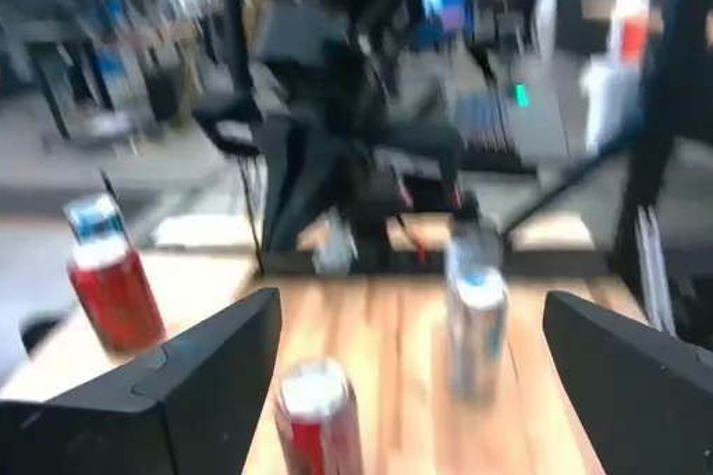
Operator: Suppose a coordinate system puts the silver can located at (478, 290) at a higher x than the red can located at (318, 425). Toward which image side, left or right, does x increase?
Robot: Right
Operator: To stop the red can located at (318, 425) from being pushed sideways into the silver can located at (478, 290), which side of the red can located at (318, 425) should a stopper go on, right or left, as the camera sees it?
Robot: Right
